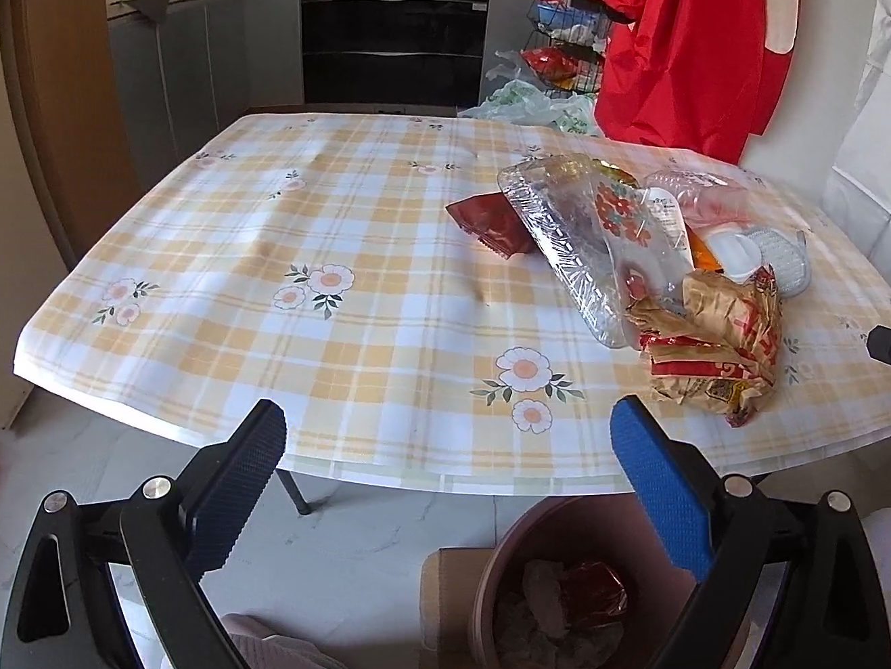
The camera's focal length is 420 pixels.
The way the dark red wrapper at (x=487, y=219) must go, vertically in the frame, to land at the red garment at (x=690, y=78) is up.
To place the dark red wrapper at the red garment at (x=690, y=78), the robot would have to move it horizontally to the right in the image.
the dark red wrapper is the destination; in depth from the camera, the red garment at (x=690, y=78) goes closer
